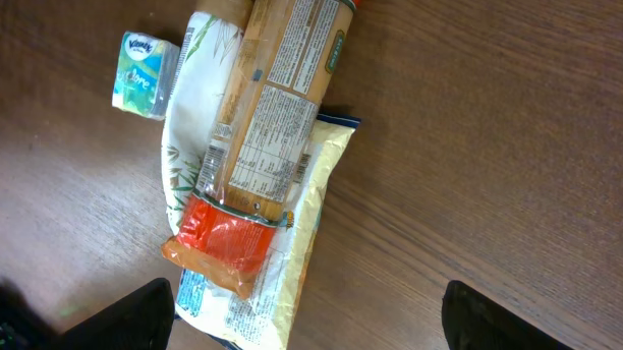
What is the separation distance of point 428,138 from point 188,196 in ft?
0.667

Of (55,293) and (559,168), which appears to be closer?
(559,168)

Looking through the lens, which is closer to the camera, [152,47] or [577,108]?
[577,108]

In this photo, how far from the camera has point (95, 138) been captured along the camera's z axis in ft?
1.226

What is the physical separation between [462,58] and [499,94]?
0.039 metres

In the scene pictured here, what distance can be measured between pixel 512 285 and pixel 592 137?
0.121m

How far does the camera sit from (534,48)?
0.244m

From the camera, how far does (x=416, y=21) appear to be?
0.267m

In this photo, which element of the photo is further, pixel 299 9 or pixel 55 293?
pixel 55 293

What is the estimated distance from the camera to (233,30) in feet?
0.883

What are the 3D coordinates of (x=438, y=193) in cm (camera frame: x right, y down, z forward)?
(10.2, 1.5, 26.7)

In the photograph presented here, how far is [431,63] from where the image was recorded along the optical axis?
265 millimetres

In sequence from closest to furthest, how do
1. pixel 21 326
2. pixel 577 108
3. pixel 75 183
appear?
pixel 577 108 → pixel 75 183 → pixel 21 326

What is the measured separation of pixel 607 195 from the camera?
234 millimetres

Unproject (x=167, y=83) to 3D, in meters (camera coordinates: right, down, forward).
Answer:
(-0.140, -0.089, 0.318)

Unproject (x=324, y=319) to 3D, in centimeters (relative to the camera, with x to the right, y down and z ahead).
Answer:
(1.2, 13.2, 29.9)

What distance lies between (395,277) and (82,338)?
0.252 metres

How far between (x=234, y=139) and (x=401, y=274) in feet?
0.575

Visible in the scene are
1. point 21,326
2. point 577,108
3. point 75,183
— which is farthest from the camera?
point 21,326

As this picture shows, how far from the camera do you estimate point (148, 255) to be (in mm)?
356

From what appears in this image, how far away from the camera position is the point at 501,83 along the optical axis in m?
0.251

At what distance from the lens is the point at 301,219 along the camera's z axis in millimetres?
262

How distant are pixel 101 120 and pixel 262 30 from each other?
0.233 meters
